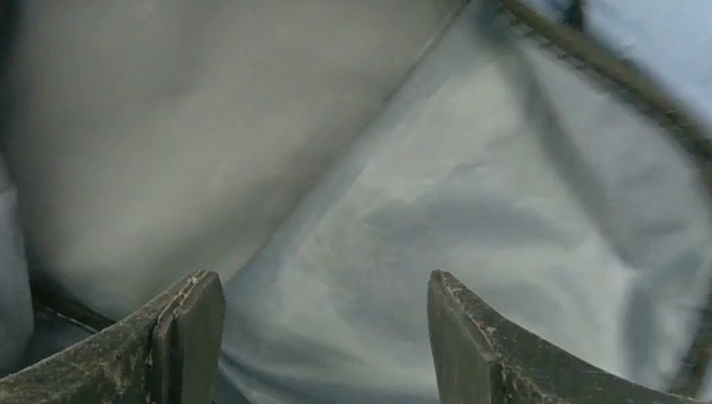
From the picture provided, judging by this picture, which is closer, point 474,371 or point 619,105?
point 474,371

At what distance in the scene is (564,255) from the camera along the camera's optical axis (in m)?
0.258

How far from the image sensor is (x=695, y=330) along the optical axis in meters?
0.237

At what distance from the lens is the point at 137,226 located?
270 mm

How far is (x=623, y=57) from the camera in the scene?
236 mm

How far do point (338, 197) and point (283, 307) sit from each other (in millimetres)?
57

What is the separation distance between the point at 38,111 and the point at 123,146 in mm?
38

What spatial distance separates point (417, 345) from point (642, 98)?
140 mm

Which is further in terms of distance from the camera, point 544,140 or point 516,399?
point 544,140

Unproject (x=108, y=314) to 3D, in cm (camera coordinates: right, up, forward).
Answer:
(-11.8, -5.3, 27.3)

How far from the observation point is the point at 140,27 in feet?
0.840

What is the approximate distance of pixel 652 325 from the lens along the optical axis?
0.804 feet

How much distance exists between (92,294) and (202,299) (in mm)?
172

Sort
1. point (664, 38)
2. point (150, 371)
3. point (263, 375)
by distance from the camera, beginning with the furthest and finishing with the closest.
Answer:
point (263, 375) → point (664, 38) → point (150, 371)

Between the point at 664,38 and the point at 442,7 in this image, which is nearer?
the point at 664,38

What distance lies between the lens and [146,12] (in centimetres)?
25.5

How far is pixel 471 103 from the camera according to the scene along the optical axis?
26.1 cm

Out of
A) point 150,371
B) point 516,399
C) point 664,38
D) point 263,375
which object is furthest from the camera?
point 263,375

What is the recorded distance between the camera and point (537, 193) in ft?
0.855

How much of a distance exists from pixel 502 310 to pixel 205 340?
16.5 centimetres

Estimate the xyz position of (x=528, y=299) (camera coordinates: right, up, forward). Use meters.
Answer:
(0.076, -0.043, 0.258)

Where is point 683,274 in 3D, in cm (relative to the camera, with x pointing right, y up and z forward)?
(13.6, -3.0, 24.3)

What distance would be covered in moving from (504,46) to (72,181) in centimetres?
20.4
